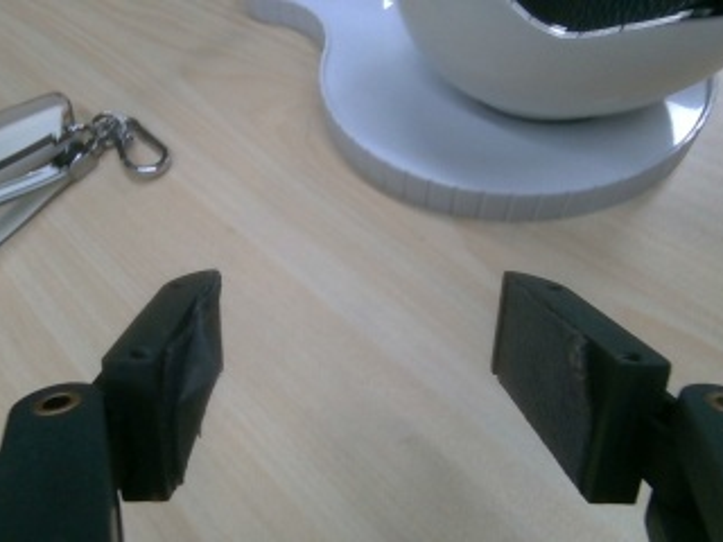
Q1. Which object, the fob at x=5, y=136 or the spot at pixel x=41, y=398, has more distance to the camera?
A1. the fob at x=5, y=136

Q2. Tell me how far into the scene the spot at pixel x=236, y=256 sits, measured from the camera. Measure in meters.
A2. 0.194 m

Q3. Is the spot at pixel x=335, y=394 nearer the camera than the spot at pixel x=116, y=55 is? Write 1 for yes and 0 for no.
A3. 1

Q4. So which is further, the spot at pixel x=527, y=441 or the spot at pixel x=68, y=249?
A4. the spot at pixel x=68, y=249

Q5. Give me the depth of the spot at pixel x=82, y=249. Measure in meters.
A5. 0.198 m

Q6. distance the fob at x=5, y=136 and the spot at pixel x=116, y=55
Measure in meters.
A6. 0.084 m

